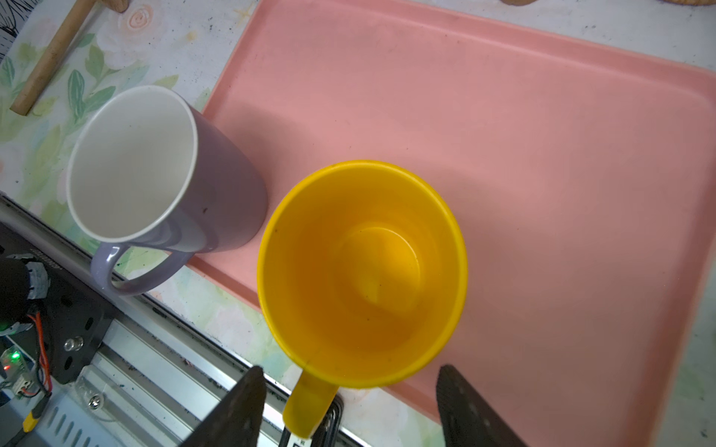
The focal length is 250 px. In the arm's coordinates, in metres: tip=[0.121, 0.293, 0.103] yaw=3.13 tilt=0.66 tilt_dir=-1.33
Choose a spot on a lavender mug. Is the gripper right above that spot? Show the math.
Lavender mug: at (228, 194)
Going straight down, the gripper lands at: (347, 379)
Offset right in the picture ≈ -0.087 m
Offset up in the picture ≈ 0.087 m
Picture right, in the arm's axes = (cos(yaw), sin(yaw)) = (cos(3.13), sin(3.13)) = (-1.000, 0.012)
Picture up, in the arm's axes = (-sin(yaw), cos(yaw)) = (-0.012, -1.000)
Move = offset right × picture right + offset up × picture up = -0.087 × (-1.000, 0.012) + 0.087 × (-0.012, -1.000) = (0.086, -0.088) m
New position = tip + move = (0.121, 0.293) + (0.086, -0.088) = (0.207, 0.205) m
Length of the move = √(0.086² + (-0.088)²) = 0.123 m
Lined up (within 0.02 m)? 0.123 ≥ 0.02, so no
